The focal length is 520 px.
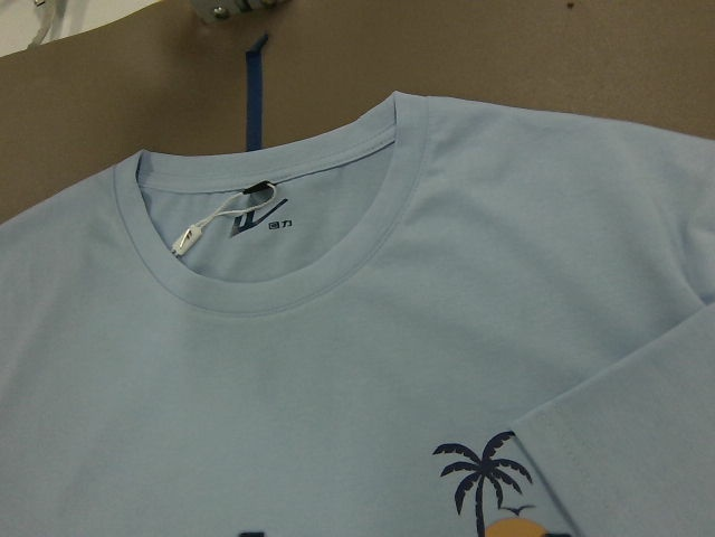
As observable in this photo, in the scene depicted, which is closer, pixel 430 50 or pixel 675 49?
pixel 675 49

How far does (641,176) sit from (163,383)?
261 mm

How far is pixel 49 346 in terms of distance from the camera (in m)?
0.30

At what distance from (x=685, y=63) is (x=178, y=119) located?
28.6 cm

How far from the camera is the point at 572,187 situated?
0.25 meters

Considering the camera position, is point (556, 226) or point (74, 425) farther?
point (74, 425)

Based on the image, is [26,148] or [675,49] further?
[26,148]

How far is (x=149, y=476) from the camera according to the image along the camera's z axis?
26.2 centimetres

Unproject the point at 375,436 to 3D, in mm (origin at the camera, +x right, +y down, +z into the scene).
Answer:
(8, 79, 239)

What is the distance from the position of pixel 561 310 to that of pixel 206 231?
0.638ft

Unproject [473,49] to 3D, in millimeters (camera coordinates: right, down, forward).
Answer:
(64, -121, 288)

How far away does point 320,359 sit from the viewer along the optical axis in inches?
10.11

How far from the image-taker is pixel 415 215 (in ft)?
0.87

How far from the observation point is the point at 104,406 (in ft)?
0.92

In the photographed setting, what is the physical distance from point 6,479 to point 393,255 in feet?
0.81

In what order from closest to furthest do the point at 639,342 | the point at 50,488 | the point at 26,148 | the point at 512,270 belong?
the point at 639,342 → the point at 512,270 → the point at 50,488 → the point at 26,148

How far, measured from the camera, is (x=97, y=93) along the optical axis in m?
0.35

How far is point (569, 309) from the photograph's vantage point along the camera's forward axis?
233 mm

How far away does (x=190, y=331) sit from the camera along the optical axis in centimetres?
28.0

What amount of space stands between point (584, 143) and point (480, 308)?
97 mm

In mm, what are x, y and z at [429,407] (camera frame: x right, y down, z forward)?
(32, 65, 237)

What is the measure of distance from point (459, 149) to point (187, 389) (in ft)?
0.62

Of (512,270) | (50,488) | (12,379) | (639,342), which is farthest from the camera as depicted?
(12,379)
